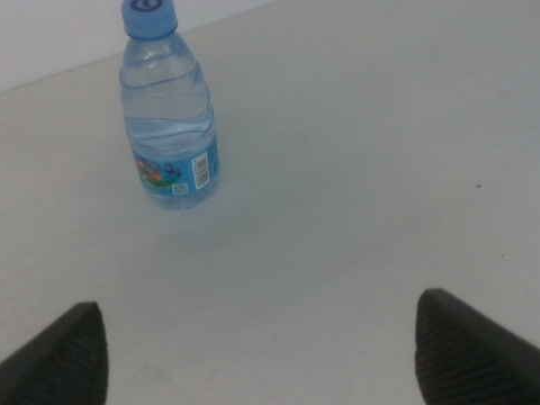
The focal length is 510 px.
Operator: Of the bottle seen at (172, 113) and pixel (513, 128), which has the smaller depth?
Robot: The bottle seen at (172, 113)
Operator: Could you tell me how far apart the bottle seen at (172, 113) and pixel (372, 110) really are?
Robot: 24.5 cm
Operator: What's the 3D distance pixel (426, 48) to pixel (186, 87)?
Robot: 35.5 cm
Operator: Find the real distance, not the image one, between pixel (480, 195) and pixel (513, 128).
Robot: 9.8 cm
